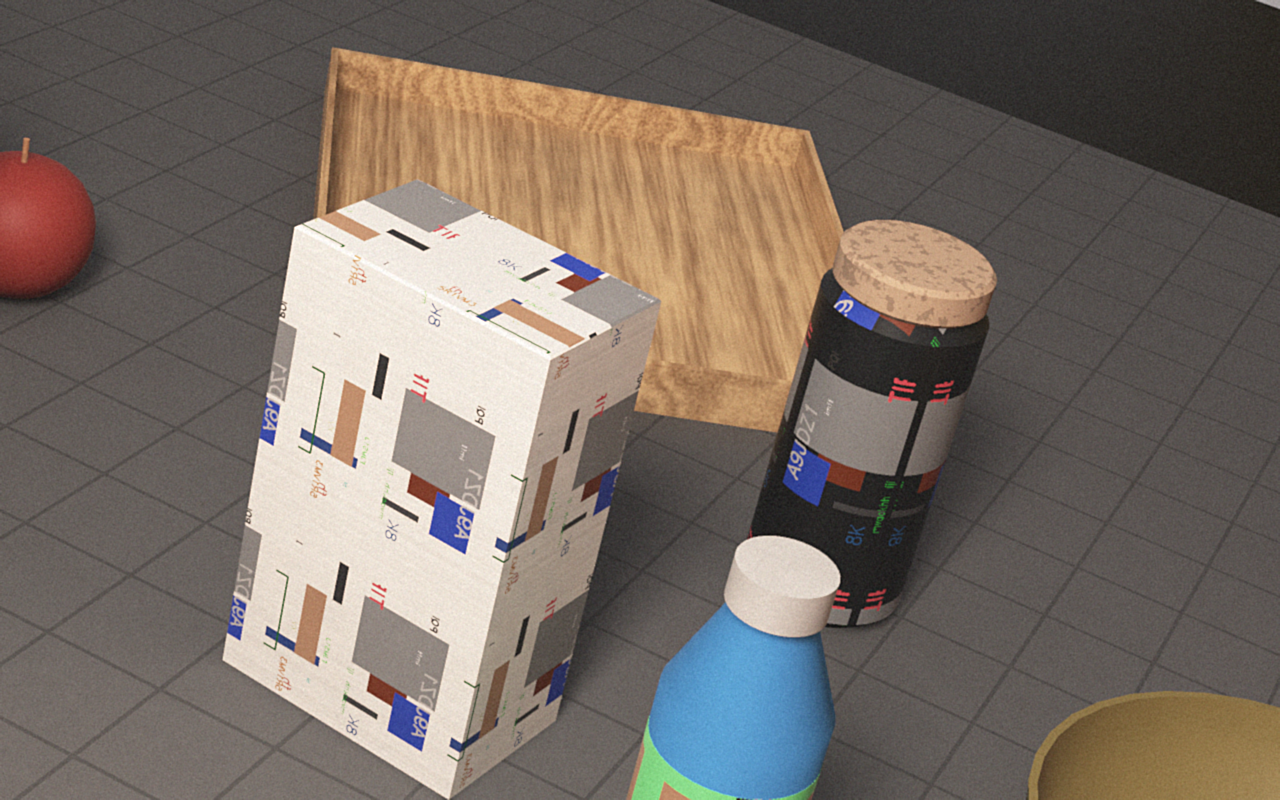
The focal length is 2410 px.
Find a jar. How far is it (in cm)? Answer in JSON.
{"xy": [876, 406], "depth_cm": 87.2}
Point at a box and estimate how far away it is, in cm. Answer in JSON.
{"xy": [433, 478], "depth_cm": 74.6}
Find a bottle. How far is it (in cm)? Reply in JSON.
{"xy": [748, 687], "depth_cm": 66.4}
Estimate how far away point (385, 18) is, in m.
1.371
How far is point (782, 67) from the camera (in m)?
1.444
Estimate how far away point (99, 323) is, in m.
1.004
